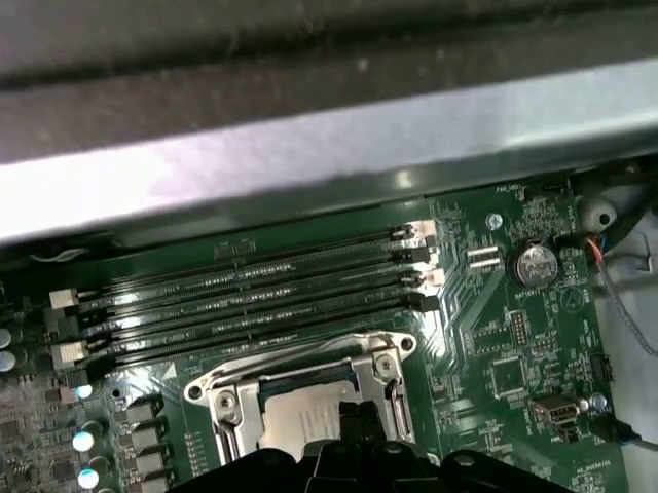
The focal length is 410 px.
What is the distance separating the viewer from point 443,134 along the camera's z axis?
31mm

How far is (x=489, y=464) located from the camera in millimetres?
96

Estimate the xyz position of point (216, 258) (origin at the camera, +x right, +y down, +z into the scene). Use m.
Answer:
(-0.048, 0.003, 0.174)

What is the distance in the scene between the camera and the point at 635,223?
21.1 cm

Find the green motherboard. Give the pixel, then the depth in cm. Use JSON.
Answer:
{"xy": [482, 339], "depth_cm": 18.8}

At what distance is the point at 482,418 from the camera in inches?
7.39

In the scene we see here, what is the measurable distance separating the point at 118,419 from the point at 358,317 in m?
0.109

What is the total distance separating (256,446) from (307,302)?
0.208 ft

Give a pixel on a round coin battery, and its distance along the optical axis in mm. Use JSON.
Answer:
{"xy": [535, 263], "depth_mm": 186}

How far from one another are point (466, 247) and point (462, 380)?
0.062 metres

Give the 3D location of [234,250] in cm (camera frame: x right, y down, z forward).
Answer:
(-4.0, -0.1, 17.5)

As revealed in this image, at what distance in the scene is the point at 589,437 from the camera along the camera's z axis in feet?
0.637

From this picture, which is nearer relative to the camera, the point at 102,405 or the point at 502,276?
the point at 102,405

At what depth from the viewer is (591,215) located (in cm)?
21.1

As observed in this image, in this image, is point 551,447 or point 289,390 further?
point 551,447

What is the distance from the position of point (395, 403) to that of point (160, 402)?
0.100 m

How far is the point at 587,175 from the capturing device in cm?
18.9

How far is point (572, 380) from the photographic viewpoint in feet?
0.635

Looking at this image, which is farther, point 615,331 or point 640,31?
point 615,331
